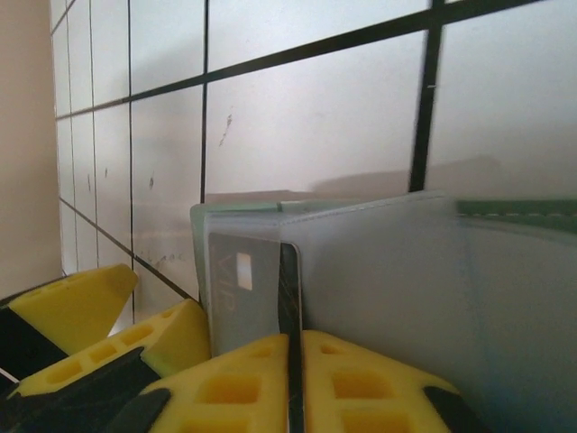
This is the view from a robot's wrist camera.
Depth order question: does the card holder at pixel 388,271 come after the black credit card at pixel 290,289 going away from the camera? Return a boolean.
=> False
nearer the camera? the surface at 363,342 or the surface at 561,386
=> surface at 561,386
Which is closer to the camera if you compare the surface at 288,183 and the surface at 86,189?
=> surface at 288,183
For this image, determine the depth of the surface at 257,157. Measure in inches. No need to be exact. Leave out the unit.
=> 5
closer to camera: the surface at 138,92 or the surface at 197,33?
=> surface at 197,33
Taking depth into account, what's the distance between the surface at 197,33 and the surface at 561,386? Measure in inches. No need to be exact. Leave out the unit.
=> 6
